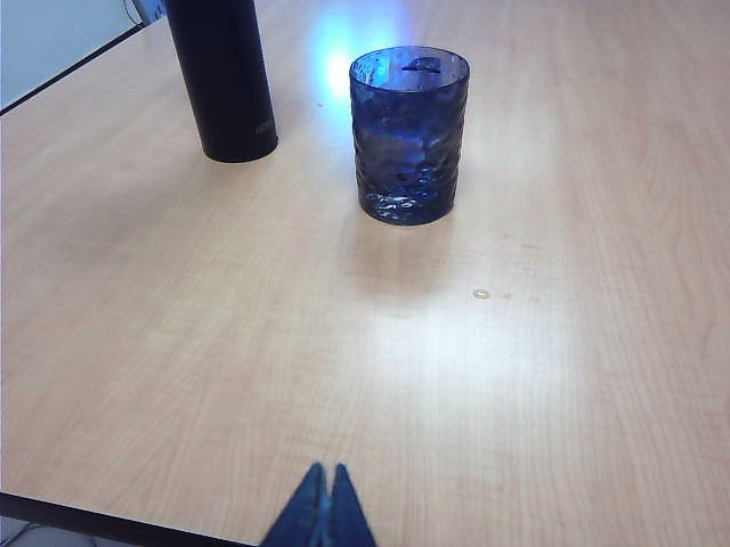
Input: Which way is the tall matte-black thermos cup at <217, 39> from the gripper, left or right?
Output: From what I can see, left.
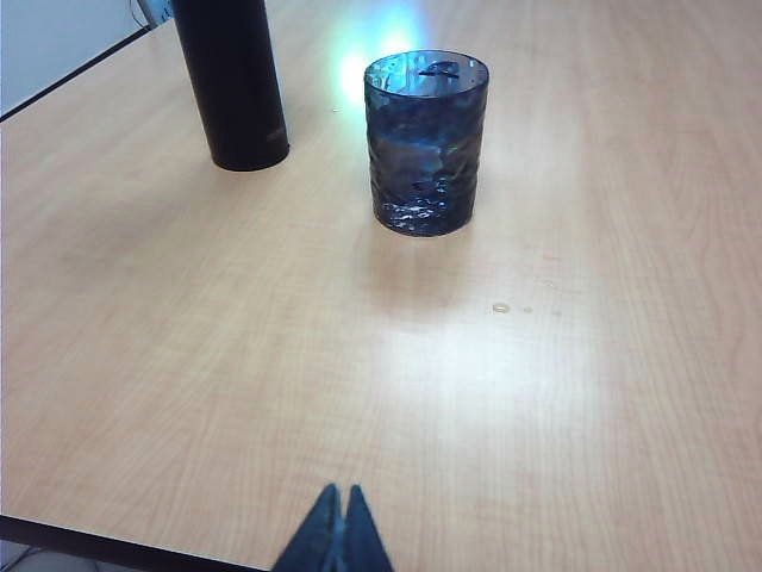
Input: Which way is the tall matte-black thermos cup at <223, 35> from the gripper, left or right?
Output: From what I can see, left.
